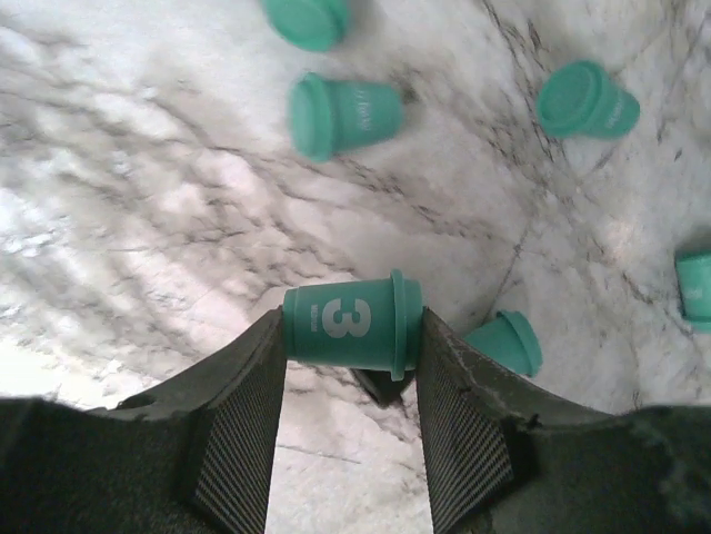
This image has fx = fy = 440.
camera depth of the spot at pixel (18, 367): 18.5 centimetres
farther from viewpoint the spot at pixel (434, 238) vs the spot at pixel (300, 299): The spot at pixel (434, 238)
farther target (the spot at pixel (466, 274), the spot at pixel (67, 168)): The spot at pixel (466, 274)
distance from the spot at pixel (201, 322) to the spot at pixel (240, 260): 3.3 centimetres
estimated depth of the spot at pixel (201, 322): 20.1 centimetres
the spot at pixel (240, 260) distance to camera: 20.2 centimetres
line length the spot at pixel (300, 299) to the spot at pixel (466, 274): 11.9 centimetres
